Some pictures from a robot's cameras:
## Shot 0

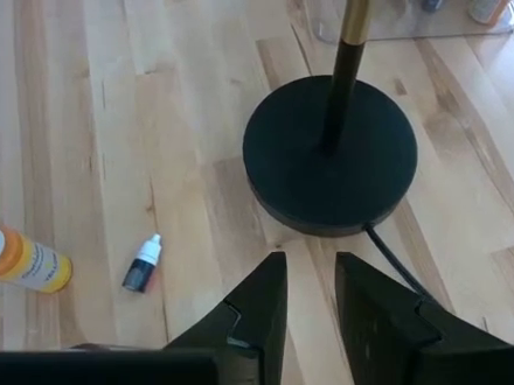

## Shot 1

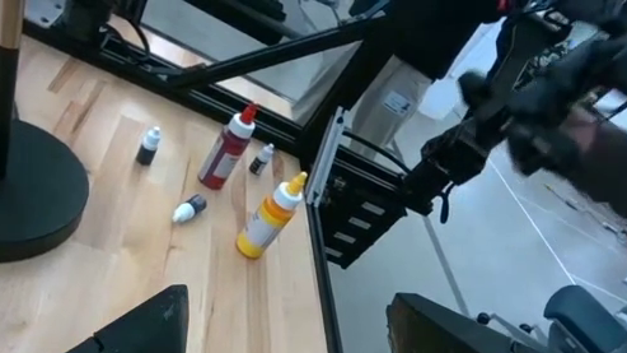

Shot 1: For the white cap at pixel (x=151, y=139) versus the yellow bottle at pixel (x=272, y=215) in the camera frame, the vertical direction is up.
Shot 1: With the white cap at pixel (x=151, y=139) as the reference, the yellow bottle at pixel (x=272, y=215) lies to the right in the picture.
